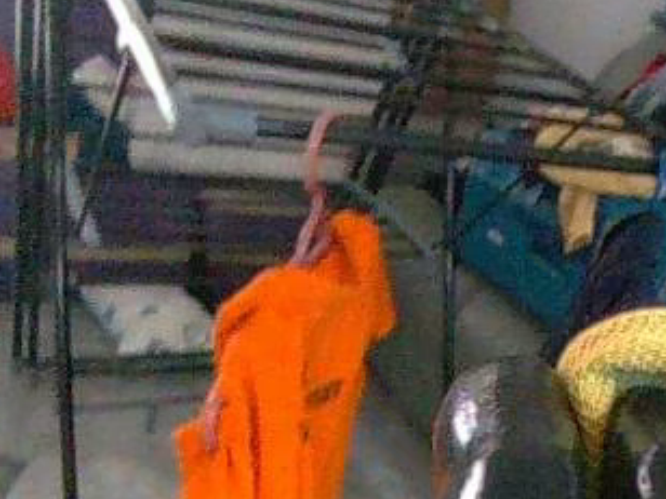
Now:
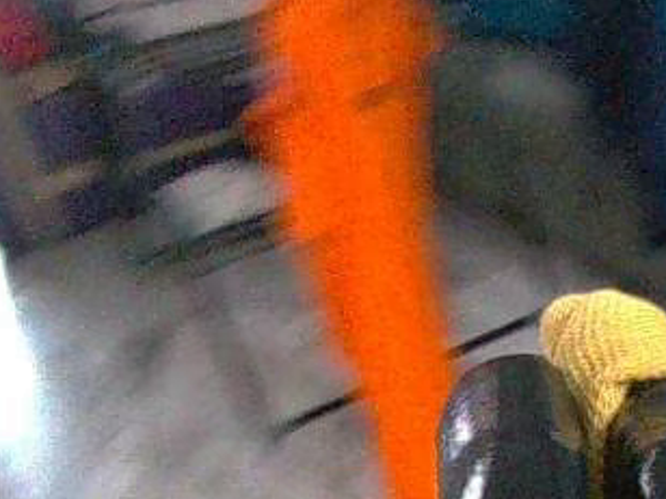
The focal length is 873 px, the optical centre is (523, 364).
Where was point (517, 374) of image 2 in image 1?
on the gripper
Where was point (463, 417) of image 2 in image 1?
on the gripper
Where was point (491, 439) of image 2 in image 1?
on the gripper
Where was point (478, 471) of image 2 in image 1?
on the gripper
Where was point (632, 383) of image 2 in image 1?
moved
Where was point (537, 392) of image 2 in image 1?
on the gripper
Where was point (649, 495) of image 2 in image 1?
on the gripper
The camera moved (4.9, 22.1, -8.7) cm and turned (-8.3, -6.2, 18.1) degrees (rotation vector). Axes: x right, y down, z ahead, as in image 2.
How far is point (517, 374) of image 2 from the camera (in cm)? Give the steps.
Same point in image 1: it moves with the camera, so can't triangulate
Depth: about 8.5 cm
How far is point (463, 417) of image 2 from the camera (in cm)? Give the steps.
Same point in image 1: it moves with the camera, so can't triangulate
Depth: about 8.1 cm
